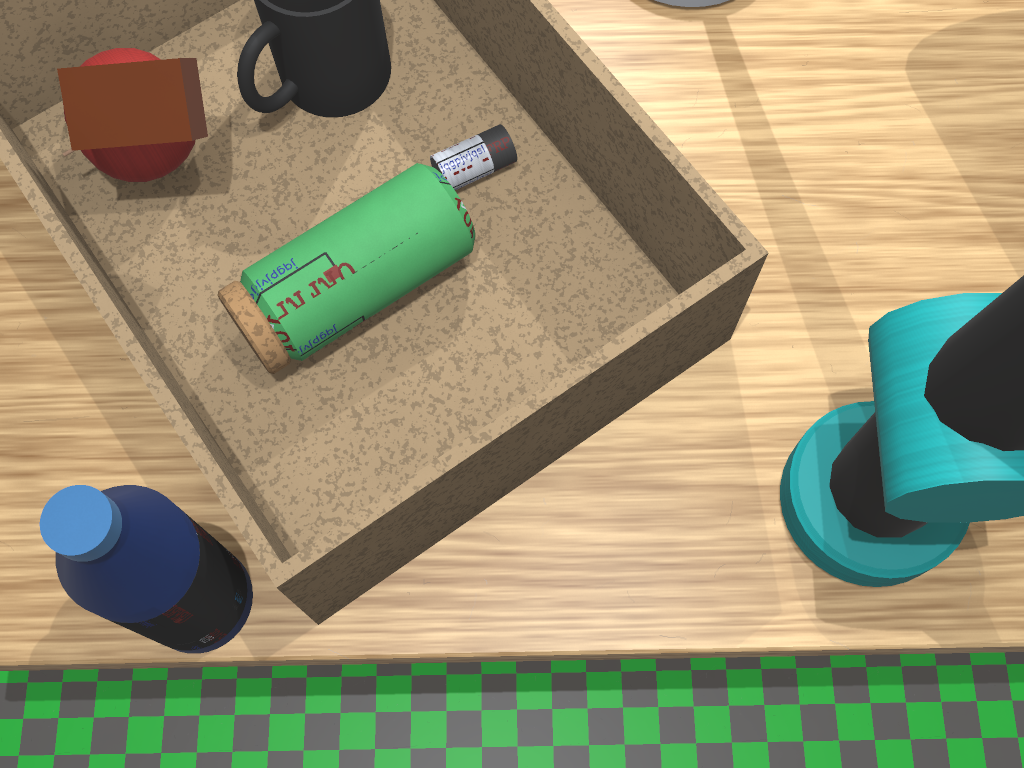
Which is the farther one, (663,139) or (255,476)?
(255,476)

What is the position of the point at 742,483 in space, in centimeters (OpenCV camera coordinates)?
(13.6, 5.9, 69.3)

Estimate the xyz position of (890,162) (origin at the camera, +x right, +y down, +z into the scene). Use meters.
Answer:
(0.246, -0.144, 0.765)

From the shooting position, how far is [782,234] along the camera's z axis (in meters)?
0.748

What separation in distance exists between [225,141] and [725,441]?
0.377 meters

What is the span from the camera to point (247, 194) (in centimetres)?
75.8

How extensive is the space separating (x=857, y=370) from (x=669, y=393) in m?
0.116

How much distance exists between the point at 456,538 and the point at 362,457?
0.244ft

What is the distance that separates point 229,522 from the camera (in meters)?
0.688

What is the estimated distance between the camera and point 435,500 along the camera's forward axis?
1.979 feet

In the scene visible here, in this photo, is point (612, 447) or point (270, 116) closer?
point (612, 447)

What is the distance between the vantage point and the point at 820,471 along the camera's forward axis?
65.8 centimetres

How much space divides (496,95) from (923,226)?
0.949ft

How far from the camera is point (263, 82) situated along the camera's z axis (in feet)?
2.580

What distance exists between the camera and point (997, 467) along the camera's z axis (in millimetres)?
486

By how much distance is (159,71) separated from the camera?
651 millimetres

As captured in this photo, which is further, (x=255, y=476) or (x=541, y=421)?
(x=255, y=476)
